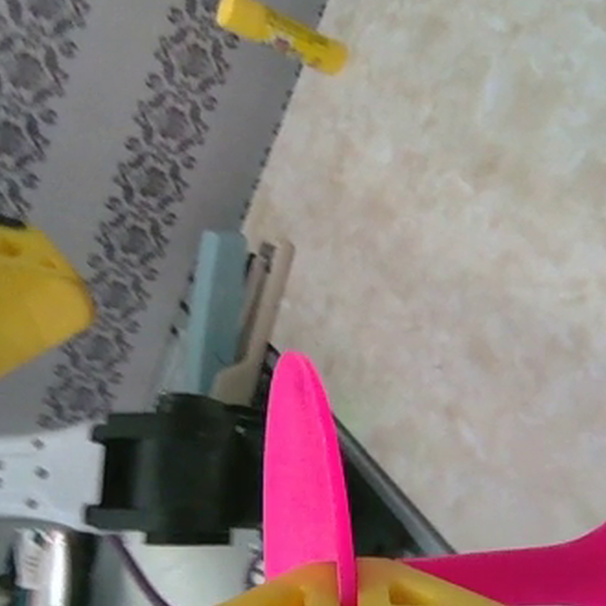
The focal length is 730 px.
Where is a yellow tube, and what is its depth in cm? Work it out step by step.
Pixel: (245, 15)
Edges: (220, 4), (344, 66)
Size in pixels = sqrt((344 - 220)^2 + (66 - 4)^2) = 139 px
Real size: about 10.8 cm
Distance from the camera = focal length * real size / size in pixels = 730 * 10.8 / 139 = 56.7 cm
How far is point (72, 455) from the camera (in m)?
0.42
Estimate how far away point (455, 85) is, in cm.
46.4
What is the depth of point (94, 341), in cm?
73.3
